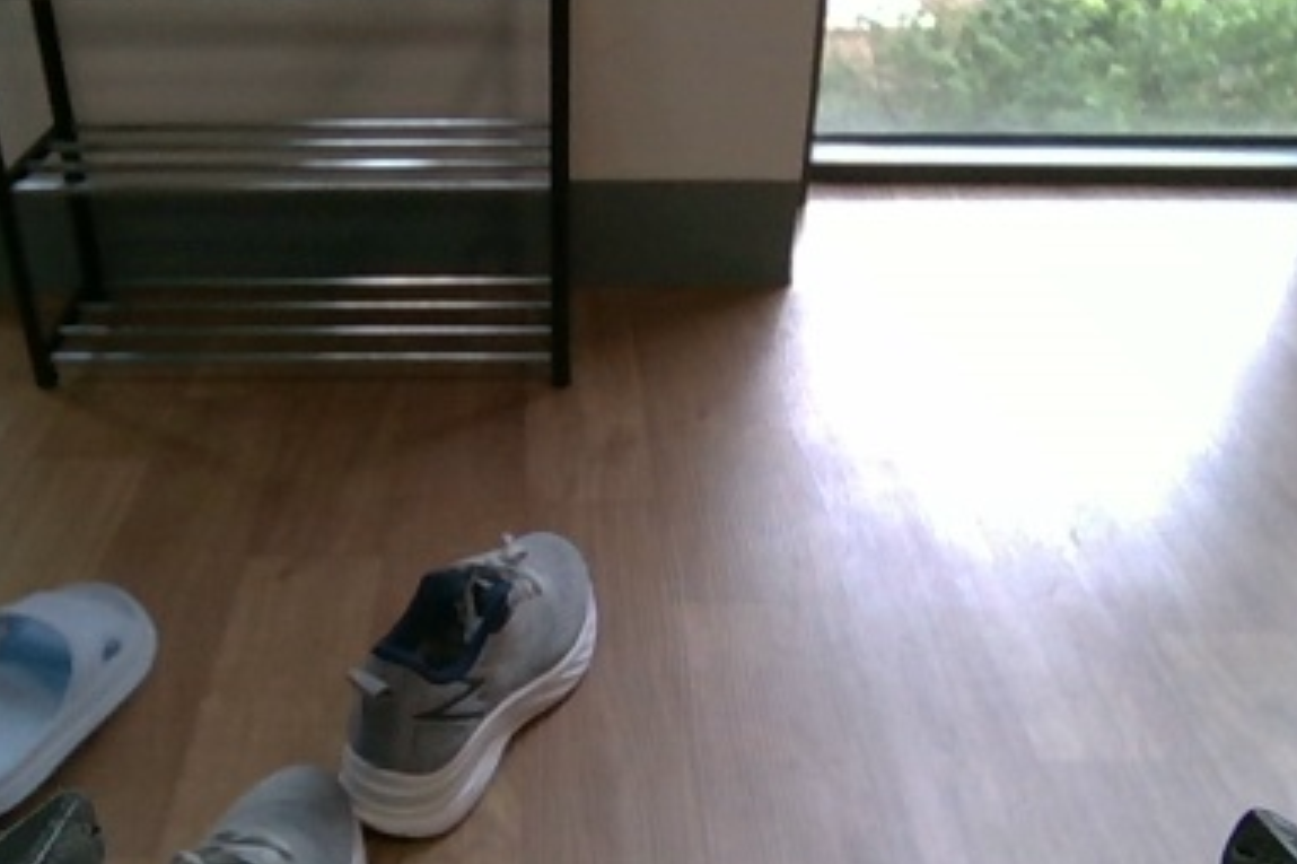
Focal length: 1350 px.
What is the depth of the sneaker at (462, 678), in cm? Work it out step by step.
Physical size ≈ 9.8 cm
Edges: (398, 624), (520, 727)
Size in pixels = √((520 − 398)² + (727 − 624)²) = 160 px
Distance from the camera = focal length × physical size ÷ size in pixels = 1350 × 9.8 ÷ 160 = 82.7 cm
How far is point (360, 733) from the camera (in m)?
0.78
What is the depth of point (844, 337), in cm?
138.2
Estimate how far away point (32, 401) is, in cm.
124.9
